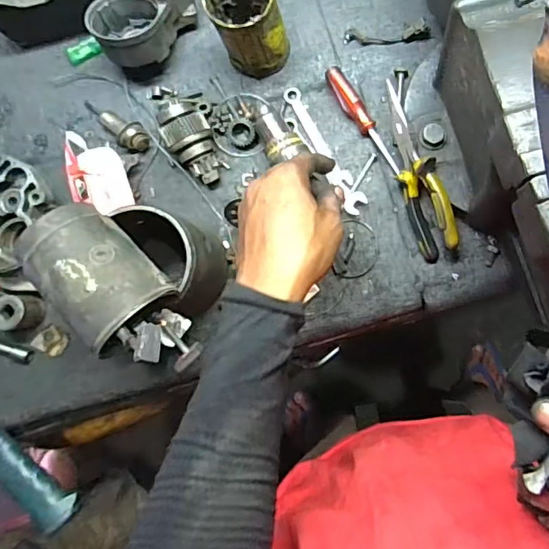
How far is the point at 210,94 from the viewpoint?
60.8cm

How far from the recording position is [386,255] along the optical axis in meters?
0.557

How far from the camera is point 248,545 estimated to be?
13.55 inches

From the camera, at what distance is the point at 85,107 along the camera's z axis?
2.106 ft

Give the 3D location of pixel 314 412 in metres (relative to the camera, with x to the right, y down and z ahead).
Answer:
(0.122, 0.334, 1.361)

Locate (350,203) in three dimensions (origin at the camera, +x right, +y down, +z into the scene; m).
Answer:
(0.090, -0.086, 0.555)

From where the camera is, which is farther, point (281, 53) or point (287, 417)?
point (287, 417)

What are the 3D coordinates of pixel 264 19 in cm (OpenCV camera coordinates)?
(-0.9, -27.1, 49.5)

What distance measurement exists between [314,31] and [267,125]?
157 millimetres

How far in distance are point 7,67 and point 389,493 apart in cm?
64.9

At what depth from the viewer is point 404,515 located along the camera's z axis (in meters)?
0.379

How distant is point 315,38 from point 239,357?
0.436m

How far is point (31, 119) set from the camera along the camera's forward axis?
2.148ft

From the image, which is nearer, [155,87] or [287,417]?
[155,87]

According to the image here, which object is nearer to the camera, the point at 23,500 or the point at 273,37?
the point at 273,37

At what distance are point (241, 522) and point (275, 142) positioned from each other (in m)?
0.361

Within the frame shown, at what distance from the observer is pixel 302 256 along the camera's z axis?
1.190 feet

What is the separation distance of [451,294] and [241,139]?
308 millimetres

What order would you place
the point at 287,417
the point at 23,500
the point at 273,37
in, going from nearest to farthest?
1. the point at 273,37
2. the point at 23,500
3. the point at 287,417

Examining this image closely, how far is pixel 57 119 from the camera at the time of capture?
0.650 m

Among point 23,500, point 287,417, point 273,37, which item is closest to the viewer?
point 273,37

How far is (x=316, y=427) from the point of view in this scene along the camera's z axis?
4.461 ft

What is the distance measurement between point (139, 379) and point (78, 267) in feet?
0.736
